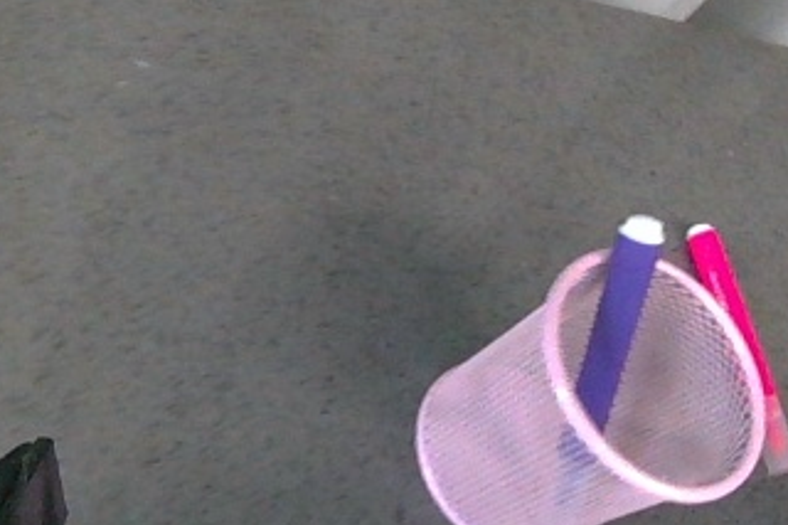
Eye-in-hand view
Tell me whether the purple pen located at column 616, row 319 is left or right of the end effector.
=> right
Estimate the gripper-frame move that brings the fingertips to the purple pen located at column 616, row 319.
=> right: 3.2 in, then down: 4.4 in, then forward: 8.2 in
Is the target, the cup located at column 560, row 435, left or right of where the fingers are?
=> right
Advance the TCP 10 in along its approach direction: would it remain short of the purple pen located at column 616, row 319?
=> no
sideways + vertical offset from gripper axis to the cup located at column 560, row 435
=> right: 2.1 in, then down: 5.0 in
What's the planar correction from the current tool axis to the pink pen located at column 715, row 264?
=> right: 6.9 in, then down: 7.0 in
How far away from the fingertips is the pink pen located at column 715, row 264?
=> about 17.4 in
